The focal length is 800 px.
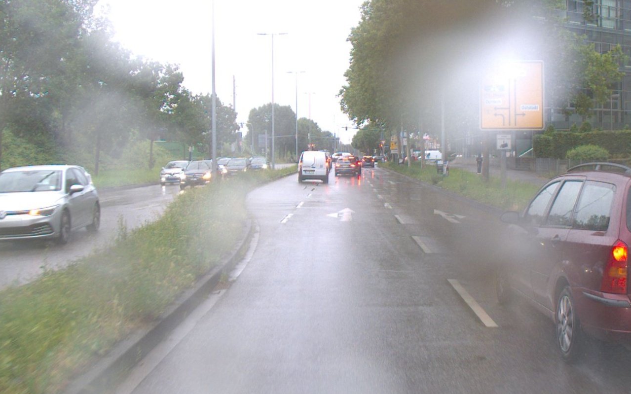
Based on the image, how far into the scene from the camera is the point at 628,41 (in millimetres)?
30053

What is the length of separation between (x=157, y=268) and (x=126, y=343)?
6.35ft

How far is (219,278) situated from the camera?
32.4 feet

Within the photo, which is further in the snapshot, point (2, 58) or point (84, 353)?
point (2, 58)

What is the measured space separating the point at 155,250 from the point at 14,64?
37814 mm

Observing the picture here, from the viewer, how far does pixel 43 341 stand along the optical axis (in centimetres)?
519

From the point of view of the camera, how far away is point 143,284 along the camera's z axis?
285 inches

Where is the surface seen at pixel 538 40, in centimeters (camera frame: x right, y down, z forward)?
(991, -664, 3471)

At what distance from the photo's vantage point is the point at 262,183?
1673 inches

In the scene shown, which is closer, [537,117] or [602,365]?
[602,365]

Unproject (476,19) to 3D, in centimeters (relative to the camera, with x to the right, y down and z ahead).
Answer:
(692, -727, 3370)

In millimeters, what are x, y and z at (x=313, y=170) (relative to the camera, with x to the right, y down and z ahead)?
(-107, -1458, 46178)

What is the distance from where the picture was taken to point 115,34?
218ft

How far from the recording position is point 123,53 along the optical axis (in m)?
53.7

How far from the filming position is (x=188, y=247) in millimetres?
9961

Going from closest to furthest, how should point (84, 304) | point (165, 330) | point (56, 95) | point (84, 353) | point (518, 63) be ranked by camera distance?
1. point (84, 353)
2. point (84, 304)
3. point (165, 330)
4. point (518, 63)
5. point (56, 95)

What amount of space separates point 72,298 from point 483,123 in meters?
26.7

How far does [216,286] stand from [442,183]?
29.5 meters

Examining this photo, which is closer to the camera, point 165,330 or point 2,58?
point 165,330

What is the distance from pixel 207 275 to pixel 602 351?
5.62m

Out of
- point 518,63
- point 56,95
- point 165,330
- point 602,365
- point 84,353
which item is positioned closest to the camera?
point 602,365

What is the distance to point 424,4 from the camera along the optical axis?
35189 millimetres

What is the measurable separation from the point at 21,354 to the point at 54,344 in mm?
332
